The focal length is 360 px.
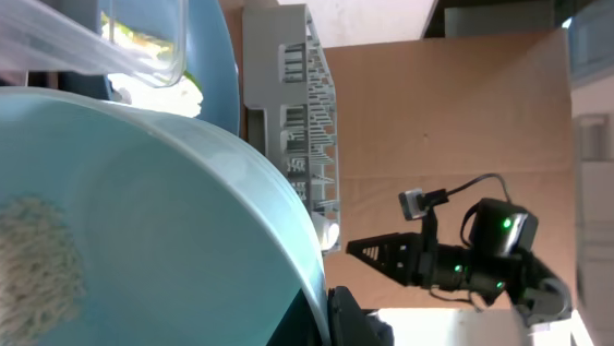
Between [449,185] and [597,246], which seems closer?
[449,185]

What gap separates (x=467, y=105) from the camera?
103.7cm

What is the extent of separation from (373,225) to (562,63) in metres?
0.720

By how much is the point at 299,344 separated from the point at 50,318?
0.386ft

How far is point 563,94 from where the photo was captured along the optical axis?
3.248 feet

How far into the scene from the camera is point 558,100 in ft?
3.255

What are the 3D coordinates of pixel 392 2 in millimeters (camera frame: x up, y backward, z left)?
(403, -834, -202)

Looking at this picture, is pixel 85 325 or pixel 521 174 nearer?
pixel 85 325

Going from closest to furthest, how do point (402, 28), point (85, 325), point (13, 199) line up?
1. point (13, 199)
2. point (85, 325)
3. point (402, 28)

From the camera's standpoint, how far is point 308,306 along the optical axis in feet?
0.261

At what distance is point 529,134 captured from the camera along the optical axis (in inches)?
39.56

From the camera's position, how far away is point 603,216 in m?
3.037

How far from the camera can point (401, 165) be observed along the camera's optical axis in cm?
106.7

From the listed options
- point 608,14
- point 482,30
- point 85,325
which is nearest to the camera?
point 85,325

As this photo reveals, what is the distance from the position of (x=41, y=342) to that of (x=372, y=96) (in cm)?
104.5

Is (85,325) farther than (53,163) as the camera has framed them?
Yes

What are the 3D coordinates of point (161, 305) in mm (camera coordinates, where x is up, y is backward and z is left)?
(-59, -159, 65)

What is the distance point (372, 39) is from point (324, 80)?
25.2cm

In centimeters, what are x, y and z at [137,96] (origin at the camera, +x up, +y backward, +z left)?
(5.0, -23.4, 11.0)

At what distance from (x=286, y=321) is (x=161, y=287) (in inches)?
4.17

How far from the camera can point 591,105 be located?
2942 millimetres

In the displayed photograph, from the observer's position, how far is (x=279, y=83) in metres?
0.546

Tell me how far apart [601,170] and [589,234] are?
1.895 feet
